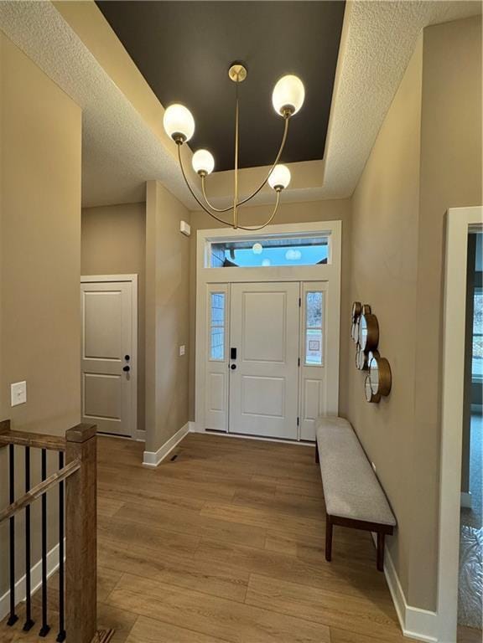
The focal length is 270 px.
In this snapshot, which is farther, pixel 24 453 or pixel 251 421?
pixel 251 421

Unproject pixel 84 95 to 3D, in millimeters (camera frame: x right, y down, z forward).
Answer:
(-1012, -1455, 1739)

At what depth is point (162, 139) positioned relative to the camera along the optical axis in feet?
7.31

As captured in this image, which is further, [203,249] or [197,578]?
[203,249]

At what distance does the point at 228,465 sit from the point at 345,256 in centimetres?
266

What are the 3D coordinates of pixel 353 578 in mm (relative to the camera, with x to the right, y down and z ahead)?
(676, 1556, 1630)

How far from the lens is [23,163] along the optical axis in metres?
1.47

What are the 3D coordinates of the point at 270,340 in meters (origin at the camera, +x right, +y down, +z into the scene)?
(0.36, 0.24, 3.40)

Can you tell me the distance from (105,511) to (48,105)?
2.85 metres

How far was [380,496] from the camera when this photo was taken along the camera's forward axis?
5.56ft

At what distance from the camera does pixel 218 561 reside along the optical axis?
172cm

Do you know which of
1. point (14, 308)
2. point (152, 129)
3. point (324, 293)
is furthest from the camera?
point (324, 293)

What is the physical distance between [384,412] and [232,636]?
1.44 meters

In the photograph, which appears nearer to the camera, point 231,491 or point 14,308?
point 14,308

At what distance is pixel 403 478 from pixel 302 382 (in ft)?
6.12

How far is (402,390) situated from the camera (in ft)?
4.92

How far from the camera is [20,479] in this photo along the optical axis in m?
1.50

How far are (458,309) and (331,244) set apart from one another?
2132 mm

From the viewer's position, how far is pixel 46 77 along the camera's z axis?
1.59 meters

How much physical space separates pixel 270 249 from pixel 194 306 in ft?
4.07

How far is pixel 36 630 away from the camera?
1.33 metres

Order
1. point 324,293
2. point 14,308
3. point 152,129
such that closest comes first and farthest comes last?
point 14,308
point 152,129
point 324,293

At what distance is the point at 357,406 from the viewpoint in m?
2.65
